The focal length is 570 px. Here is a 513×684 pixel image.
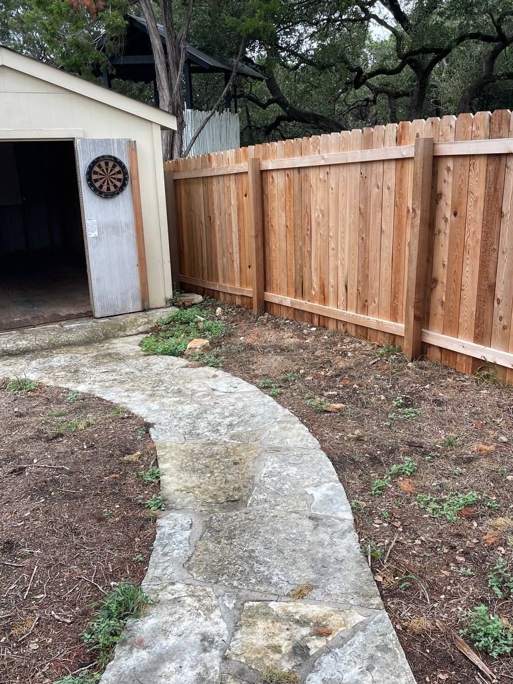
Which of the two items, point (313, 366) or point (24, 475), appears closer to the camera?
point (24, 475)

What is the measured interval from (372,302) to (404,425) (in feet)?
5.29

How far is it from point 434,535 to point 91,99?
5899 mm

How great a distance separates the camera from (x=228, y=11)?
11.6 meters

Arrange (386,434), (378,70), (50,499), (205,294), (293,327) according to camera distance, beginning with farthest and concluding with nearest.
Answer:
(378,70) > (205,294) > (293,327) > (386,434) > (50,499)

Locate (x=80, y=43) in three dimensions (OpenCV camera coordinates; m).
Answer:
(-3.31, -5.63, 10.76)

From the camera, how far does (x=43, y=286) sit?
9.10 metres

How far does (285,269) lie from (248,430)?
106 inches

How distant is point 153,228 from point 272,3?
6.20 m

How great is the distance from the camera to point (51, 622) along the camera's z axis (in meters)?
2.22

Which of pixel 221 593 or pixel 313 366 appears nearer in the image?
pixel 221 593

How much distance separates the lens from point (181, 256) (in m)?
8.28

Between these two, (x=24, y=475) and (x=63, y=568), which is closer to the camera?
(x=63, y=568)

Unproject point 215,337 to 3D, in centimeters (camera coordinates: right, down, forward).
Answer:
(-43, -5, 611)

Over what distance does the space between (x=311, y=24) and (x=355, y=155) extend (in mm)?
10512

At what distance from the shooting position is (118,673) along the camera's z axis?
1.95 m

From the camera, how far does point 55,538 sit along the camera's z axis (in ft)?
8.91

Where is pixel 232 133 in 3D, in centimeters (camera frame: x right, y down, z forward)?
(-56, -497, 1355)

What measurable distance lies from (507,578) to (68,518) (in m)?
2.02

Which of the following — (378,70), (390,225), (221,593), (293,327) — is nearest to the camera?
(221,593)

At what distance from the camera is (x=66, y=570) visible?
250cm

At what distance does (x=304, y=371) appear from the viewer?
4.90m

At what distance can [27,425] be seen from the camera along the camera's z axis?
403 centimetres
